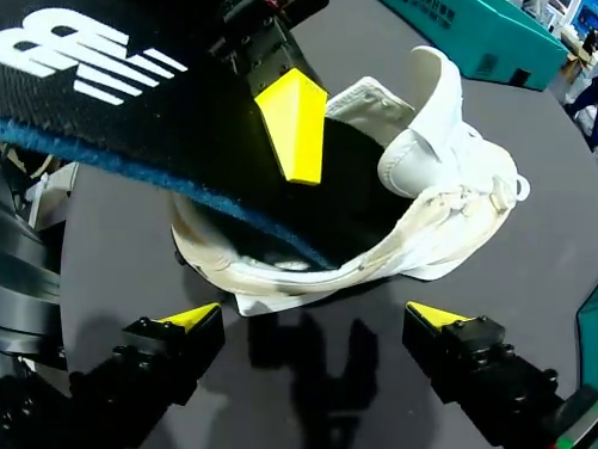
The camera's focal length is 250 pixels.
Input: How far is the spot at [448, 283] away from the spot at [227, 380] in mm?
Output: ~203 millimeters
Input: How far is the spot at [473, 309] away from the spot at [224, 173] in mm?
Output: ~228 millimeters
Input: How far is the spot at [228, 43] away from the spot at [127, 183] in mm?
Output: ~222 millimeters
